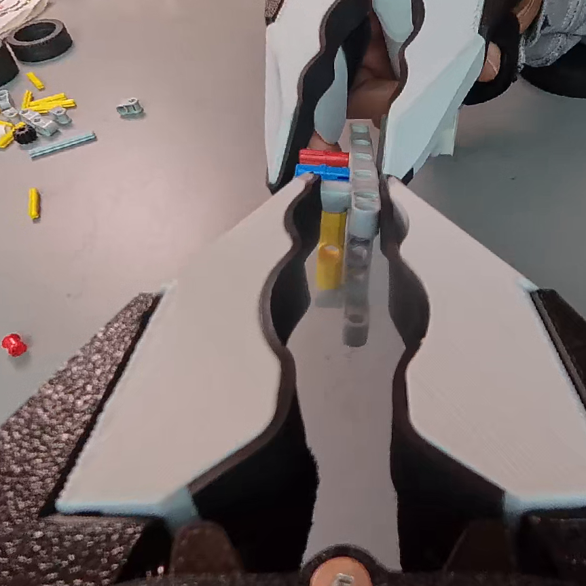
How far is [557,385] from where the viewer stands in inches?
2.96

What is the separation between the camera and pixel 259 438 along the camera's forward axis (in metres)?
0.073

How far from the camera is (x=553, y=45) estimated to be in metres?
0.300

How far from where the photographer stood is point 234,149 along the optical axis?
333 mm

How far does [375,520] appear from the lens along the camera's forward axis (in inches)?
7.75

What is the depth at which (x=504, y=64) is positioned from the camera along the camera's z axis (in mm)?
217

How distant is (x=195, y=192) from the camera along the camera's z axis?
31.6 cm

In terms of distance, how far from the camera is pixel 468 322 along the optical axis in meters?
0.086

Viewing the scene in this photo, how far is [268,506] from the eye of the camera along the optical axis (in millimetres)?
76
